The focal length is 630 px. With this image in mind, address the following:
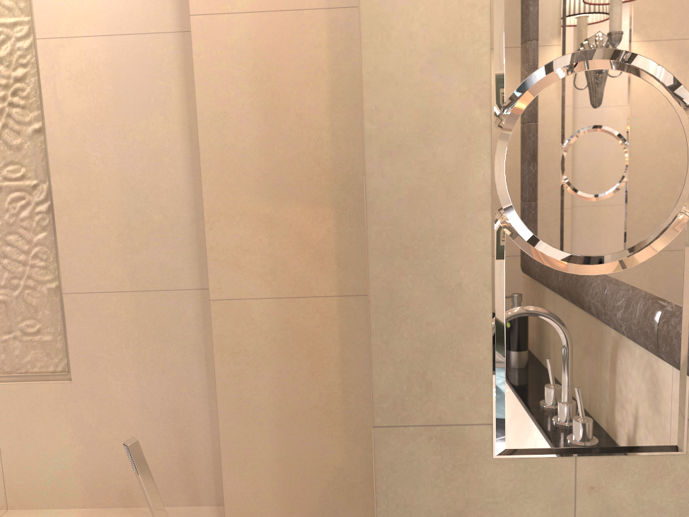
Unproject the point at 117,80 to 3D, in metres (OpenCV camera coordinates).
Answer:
(-0.56, -0.44, 1.55)

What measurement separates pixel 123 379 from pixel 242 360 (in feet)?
1.29

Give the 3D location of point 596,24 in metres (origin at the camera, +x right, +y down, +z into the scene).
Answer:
(0.25, -0.23, 0.63)

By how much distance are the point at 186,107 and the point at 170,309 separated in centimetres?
52

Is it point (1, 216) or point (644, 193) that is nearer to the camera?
point (644, 193)

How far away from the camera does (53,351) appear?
5.51 feet

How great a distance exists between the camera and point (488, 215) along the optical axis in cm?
67

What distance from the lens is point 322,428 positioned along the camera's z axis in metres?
1.50

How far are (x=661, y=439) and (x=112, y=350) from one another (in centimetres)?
136

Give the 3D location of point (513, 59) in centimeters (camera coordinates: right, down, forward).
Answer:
(17, -20, 64)

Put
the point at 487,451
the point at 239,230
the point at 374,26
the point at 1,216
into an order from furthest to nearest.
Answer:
the point at 1,216
the point at 239,230
the point at 487,451
the point at 374,26

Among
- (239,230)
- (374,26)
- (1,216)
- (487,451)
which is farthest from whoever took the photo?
(1,216)

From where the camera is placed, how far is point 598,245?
0.66 metres

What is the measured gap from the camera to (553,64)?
0.64m

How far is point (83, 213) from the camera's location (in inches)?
63.0

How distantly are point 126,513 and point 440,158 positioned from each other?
146cm

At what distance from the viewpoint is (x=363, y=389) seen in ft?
4.88

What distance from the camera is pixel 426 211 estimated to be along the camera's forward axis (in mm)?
668

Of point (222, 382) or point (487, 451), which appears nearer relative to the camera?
point (487, 451)

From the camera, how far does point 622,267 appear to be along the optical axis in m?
0.67

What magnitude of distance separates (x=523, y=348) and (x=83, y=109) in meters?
1.31

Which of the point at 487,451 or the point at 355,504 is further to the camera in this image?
the point at 355,504

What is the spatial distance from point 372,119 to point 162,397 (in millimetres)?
1240
